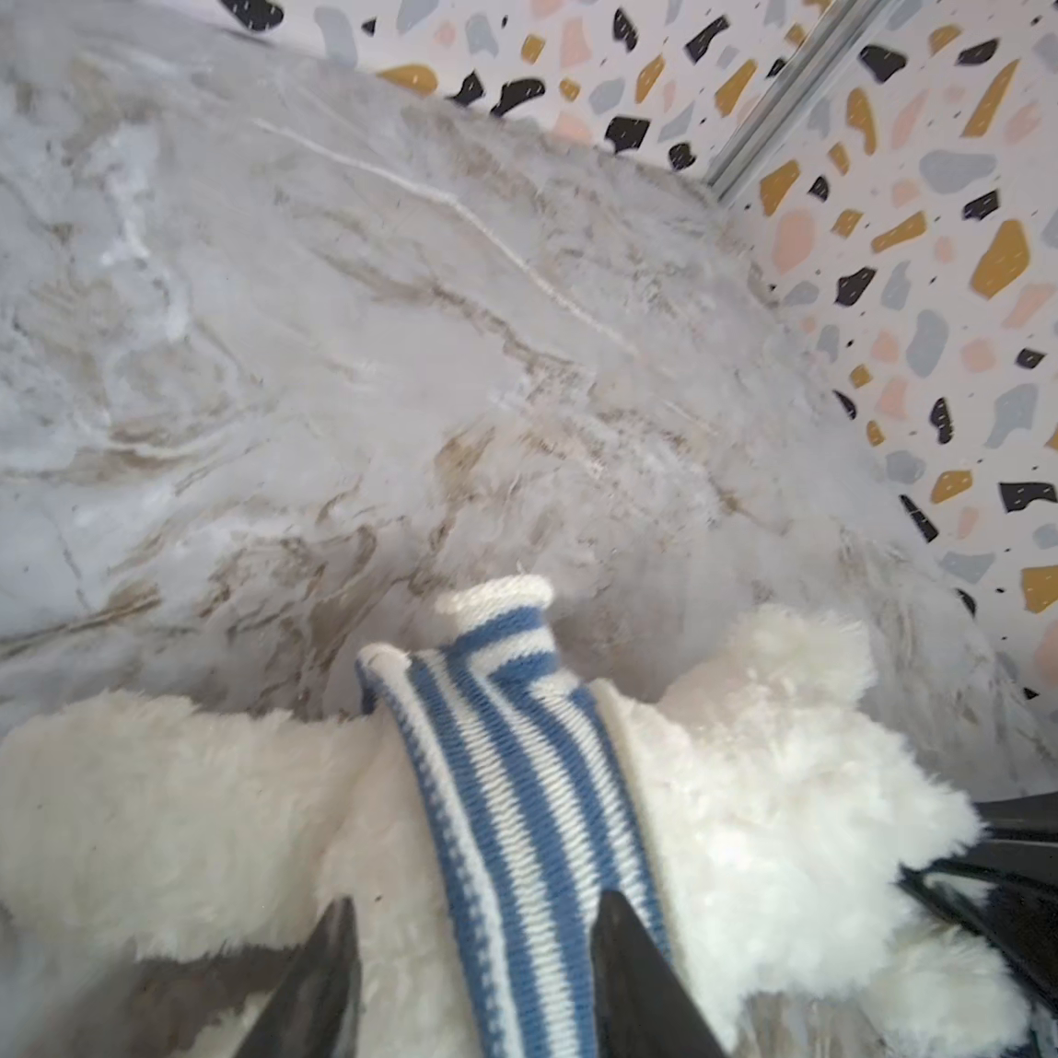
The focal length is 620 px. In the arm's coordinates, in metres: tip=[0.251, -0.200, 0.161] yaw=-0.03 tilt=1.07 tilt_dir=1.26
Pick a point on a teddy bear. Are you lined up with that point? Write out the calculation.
Teddy bear: at (182, 826)
Where the gripper would land if lowered vertically: (257, 964)
Offset right in the picture ≈ -0.037 m
Offset up in the picture ≈ 0.028 m
Picture right, in the arm's axes = (cos(yaw), sin(yaw)) = (cos(-0.03), sin(-0.03)) = (1.000, -0.030)
Picture up, in the arm's axes = (-sin(yaw), cos(yaw)) = (0.030, 1.000)
Move = offset right * picture right + offset up * picture up = -0.037 * (1.000, -0.030) + 0.028 * (0.030, 1.000) = (-0.036, 0.029) m
Goal = tip + move = (0.251, -0.200) + (-0.036, 0.029) = (0.215, -0.171) m
Distance to move = sqrt((-0.036)^2 + 0.029^2) = 0.046 m
Lined up (within 0.02 m)? 0.046 >= 0.02, so no
